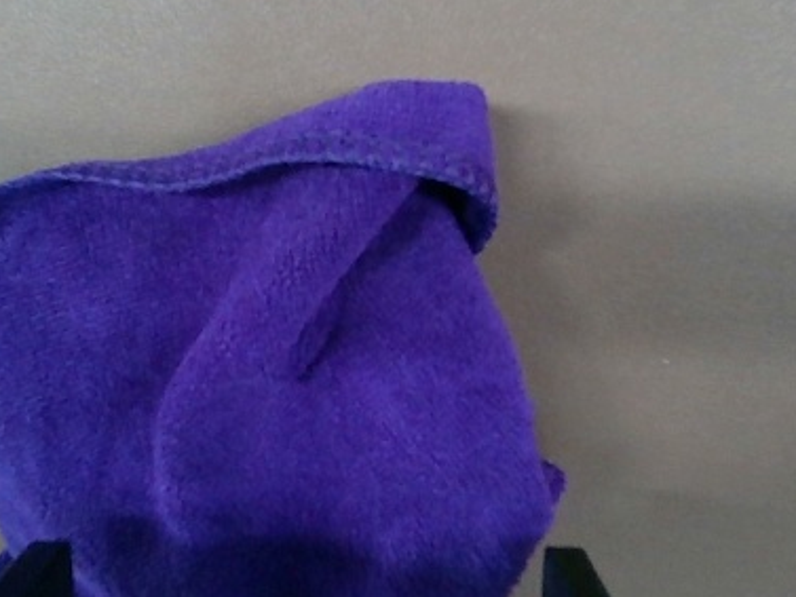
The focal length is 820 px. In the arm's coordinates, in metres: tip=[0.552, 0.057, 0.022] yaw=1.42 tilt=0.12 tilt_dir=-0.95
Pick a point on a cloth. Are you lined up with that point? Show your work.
Cloth: at (226, 368)
Where the gripper would land: (316, 564)
Offset right in the image ≈ -0.015 m
Offset up in the image ≈ 0.044 m
Image right, in the arm's axes = (cos(yaw), sin(yaw)) = (cos(1.42), sin(1.42)) = (0.150, 0.989)
Image up, in the arm's axes = (-sin(yaw), cos(yaw)) = (-0.989, 0.150)
Move = offset right × image right + offset up × image up = -0.015 × (0.150, 0.989) + 0.044 × (-0.989, 0.150) = (-0.046, -0.008) m
New position = tip + move = (0.552, 0.057) + (-0.046, -0.008) = (0.506, 0.049) m
Length of the move = √((-0.046)² + (-0.008)²) = 0.047 m
Lined up (within 0.02 m)? 0.047 ≥ 0.02, so no
